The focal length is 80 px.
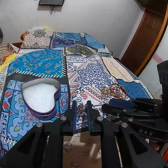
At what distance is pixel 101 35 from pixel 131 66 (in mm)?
1059

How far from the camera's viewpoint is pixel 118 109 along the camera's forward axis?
12.2 centimetres

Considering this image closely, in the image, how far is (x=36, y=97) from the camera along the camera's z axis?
0.149 m

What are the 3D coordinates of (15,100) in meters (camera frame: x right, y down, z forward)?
(-0.173, 0.042, 0.143)

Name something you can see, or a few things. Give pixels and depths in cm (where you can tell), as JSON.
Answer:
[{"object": "patchwork bedspread", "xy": [89, 72], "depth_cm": 23.9}, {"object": "heart-shaped tin", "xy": [40, 95], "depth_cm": 15.7}, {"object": "small ring-like trinket", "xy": [81, 108]}]

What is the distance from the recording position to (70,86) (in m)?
0.231

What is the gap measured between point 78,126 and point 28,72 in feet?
0.706

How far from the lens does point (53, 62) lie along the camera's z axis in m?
0.275

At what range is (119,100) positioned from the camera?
0.156 meters

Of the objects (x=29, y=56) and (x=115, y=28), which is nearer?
(x=29, y=56)

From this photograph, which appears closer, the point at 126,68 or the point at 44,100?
the point at 44,100

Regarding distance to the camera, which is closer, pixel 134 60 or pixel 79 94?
pixel 79 94

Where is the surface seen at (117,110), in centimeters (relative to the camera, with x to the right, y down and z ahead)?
(5.5, 4.3, 11.7)

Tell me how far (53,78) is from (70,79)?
0.229 ft

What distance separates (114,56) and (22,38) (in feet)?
7.299

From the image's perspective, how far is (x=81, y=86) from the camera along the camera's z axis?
19.5 centimetres

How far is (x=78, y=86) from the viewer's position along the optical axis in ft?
0.650

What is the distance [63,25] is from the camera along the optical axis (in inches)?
42.85
